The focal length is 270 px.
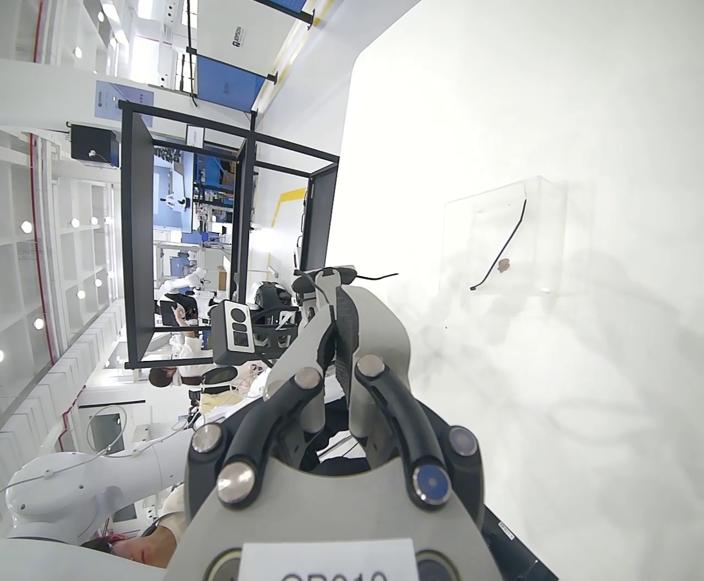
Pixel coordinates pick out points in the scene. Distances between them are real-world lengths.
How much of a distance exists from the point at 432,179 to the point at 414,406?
13.54 inches

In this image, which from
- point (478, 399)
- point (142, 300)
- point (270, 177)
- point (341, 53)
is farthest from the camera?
point (270, 177)

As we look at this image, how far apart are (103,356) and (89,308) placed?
0.76 meters

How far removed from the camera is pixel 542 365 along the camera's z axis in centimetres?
22.7

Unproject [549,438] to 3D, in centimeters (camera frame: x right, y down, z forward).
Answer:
(18.1, 13.8, 21.7)

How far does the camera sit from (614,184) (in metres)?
0.19

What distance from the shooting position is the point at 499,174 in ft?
0.89

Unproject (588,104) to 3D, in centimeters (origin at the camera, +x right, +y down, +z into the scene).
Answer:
(20.6, -14.9, 19.9)

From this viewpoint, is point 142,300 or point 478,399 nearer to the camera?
point 478,399

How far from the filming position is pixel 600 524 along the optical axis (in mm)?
173

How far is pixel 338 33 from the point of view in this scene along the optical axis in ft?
5.69

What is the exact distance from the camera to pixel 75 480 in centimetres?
34.7

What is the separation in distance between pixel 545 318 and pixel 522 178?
136mm

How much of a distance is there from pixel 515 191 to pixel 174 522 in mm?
1199

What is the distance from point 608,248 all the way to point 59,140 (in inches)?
180.87

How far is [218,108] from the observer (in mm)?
3155

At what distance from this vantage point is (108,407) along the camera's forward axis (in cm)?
329.0

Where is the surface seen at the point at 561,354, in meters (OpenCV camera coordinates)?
(0.186, 0.063, 0.214)

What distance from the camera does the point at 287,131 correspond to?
2495mm

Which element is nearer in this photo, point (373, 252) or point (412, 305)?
point (412, 305)

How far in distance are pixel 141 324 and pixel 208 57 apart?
2.85m

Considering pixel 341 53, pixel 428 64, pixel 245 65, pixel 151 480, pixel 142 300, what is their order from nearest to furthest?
1. pixel 428 64
2. pixel 151 480
3. pixel 142 300
4. pixel 341 53
5. pixel 245 65
